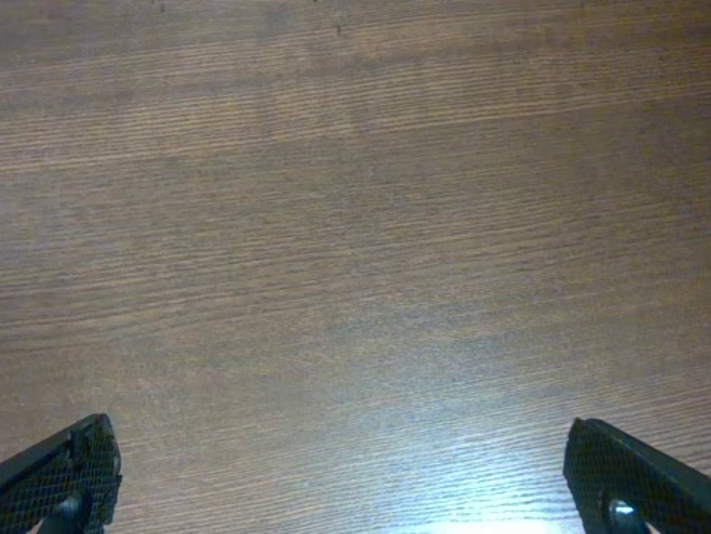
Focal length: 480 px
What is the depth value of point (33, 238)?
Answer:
27.6 cm
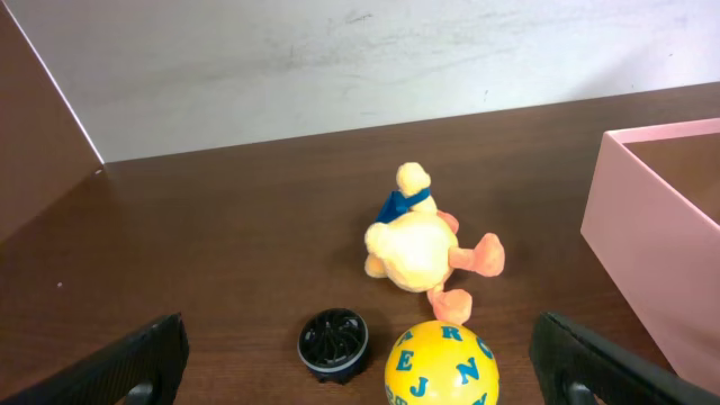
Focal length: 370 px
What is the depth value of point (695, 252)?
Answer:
20.2 cm
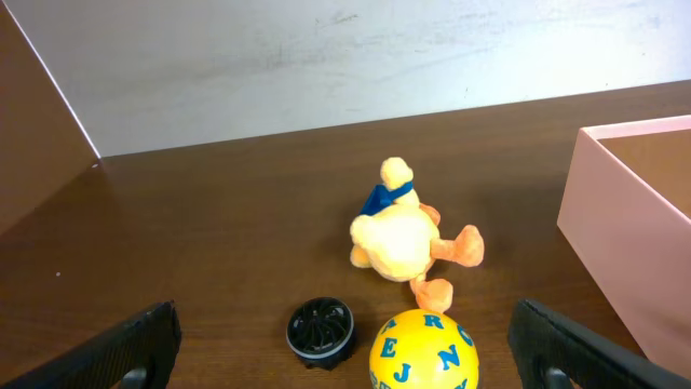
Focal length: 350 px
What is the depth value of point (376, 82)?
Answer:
58.2 cm
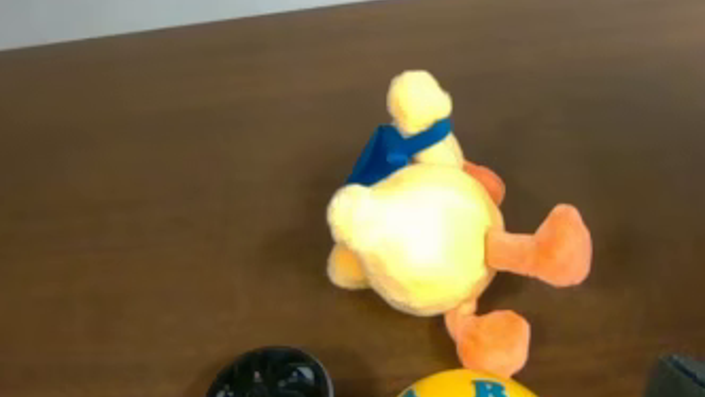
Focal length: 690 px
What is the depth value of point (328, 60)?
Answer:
53.1 cm
